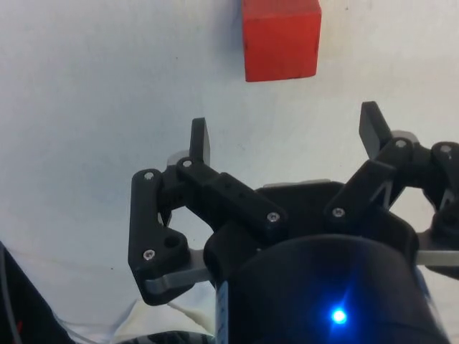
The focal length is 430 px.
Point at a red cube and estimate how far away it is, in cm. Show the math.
Location: (281, 29)
Edges: (244, 40), (318, 40)
Apparent span = 318 - 244 = 74 px
Physical span ≈ 4.9 cm
Distance from the camera = focal length · physical span / apparent span = 430 · 4.9 / 74 = 28.5 cm
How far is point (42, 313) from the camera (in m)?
0.69
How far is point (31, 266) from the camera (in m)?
0.58
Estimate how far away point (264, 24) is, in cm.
28.0
